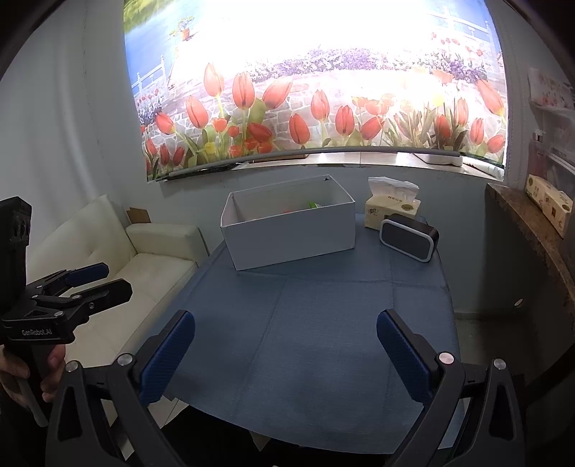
Camera-to-pixel 428,121 range (meters)? 0.480
Hey, which is nearer the camera, pixel 314,409 or pixel 176,238? pixel 314,409
the depth at pixel 171,269 (meters)? 1.001
Measure how far pixel 428,121 and pixel 314,409 are from each other. [meters] 0.758
Let me know the depth of pixel 331,270. [meters] 0.459
